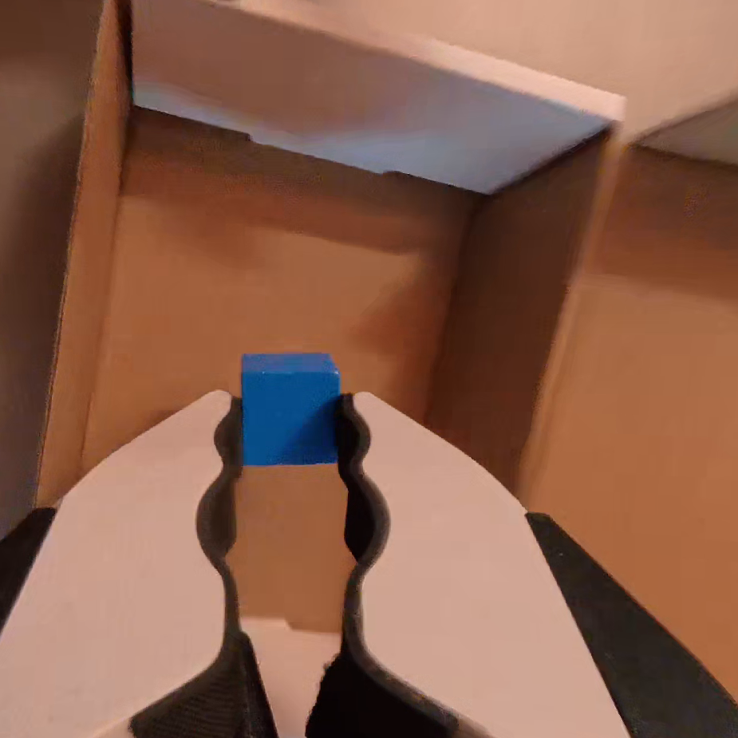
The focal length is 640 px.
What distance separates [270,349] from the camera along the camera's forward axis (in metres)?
0.186

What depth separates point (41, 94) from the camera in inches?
6.47

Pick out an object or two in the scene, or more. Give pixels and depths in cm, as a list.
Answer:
- box floor (274,275): 18.5 cm
- small blue cube (288,408): 13.0 cm

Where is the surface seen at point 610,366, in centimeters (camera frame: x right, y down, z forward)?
(5.3, 0.1, 15.5)

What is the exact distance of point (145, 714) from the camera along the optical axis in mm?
60

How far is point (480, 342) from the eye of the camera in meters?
0.181

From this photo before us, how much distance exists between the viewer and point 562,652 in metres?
0.074

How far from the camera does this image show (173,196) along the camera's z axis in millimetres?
175

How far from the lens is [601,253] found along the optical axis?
6.08 inches

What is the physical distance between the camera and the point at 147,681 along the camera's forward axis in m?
0.064

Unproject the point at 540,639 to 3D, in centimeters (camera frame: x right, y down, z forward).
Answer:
(1.9, 3.2, 7.5)
